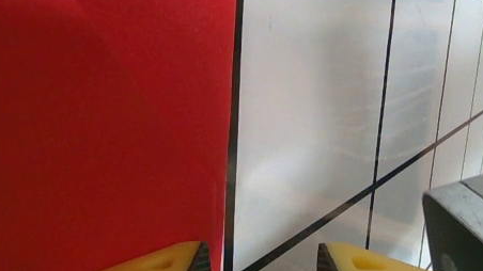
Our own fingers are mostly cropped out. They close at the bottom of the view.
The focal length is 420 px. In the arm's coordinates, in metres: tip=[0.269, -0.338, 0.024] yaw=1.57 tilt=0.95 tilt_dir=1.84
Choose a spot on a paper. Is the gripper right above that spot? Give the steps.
Paper: pixel (77, 83)
Where the gripper would land: (212, 239)
Gap right in the image: about -0.030 m
Gap up in the image: about 0.043 m
Image right, in the arm's axes = (cos(yaw), sin(yaw)) = (cos(1.57), sin(1.57)) = (0.001, 1.000)
Image up, in the arm's axes = (-sin(yaw), cos(yaw)) = (-1.000, 0.001)
Move = gap right * image right + gap up * image up = -0.030 * (0.001, 1.000) + 0.043 * (-1.000, 0.001) = (-0.043, -0.030) m
Target = tip + move = (0.269, -0.338) + (-0.043, -0.030) = (0.226, -0.368) m
Distance to move = sqrt((-0.043)^2 + (-0.030)^2) = 0.052 m
Lined up (within 0.02 m)? 0.052 >= 0.02, so no
